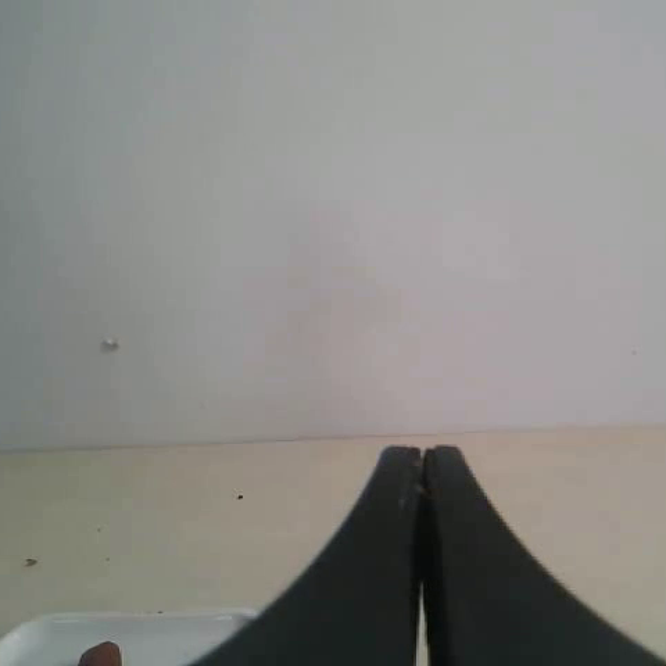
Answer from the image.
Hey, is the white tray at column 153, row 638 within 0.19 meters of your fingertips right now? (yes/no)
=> No.
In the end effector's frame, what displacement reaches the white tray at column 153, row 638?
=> Left by 0.176 meters / down by 0.296 meters / forward by 0.257 meters.
